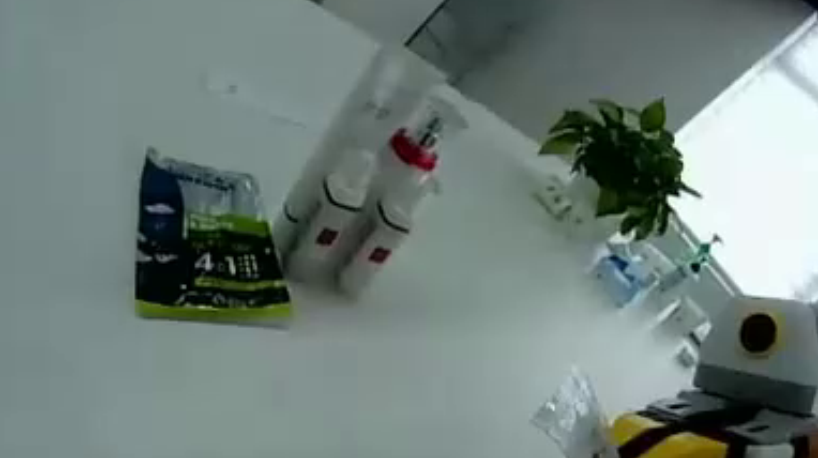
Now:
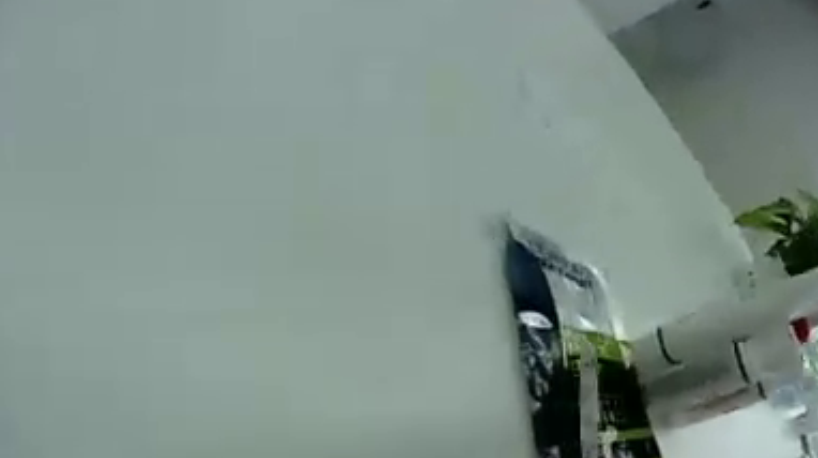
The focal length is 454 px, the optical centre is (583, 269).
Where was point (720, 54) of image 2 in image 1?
[524, 17]
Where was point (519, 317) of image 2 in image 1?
[142, 214]
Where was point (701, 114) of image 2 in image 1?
[519, 79]
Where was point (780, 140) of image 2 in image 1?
[600, 75]
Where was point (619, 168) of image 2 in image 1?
[324, 115]
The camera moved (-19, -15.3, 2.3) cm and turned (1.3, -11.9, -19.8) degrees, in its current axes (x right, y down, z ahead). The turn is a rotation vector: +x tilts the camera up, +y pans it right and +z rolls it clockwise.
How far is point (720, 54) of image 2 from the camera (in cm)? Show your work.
In image 1: (524, 17)
Lens distortion: too large to triangulate
Depth ≈ 291.1 cm
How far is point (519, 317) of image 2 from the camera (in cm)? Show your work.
In image 1: (142, 214)
Lens distortion: too large to triangulate
Depth ≈ 22.9 cm
